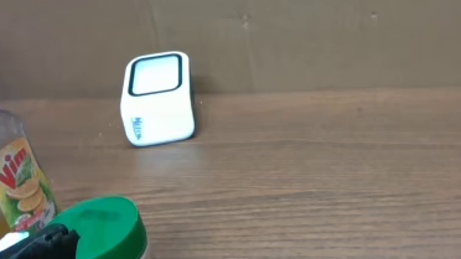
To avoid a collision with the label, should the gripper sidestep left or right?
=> right
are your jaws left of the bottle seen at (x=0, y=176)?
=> no
